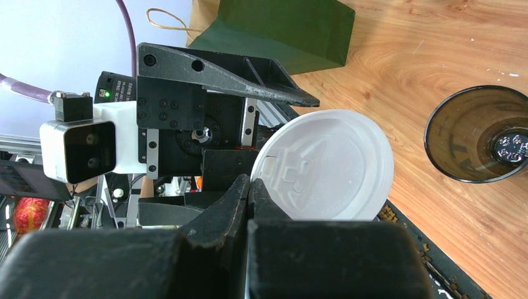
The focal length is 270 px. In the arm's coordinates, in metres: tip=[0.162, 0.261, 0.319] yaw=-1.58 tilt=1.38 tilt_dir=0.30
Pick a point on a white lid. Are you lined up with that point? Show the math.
White lid: pixel (323, 167)
Going straight down, the gripper lands at: (298, 185)
Offset right in the image ≈ 0.009 m
Offset up in the image ≈ 0.011 m
Image right, in the arm's axes = (cos(yaw), sin(yaw)) = (cos(-1.58), sin(-1.58)) = (-0.009, -1.000)
Image up, in the arm's axes = (-sin(yaw), cos(yaw)) = (1.000, -0.009)
Move = offset right × image right + offset up × image up = 0.009 × (-0.009, -1.000) + 0.011 × (1.000, -0.009) = (0.011, -0.009) m
Goal = tip + move = (0.162, 0.261) + (0.011, -0.009) = (0.173, 0.252) m
Distance to move = √(0.011² + (-0.009)²) = 0.014 m
Lined up (within 0.02 m)? 0.014 < 0.02, so yes
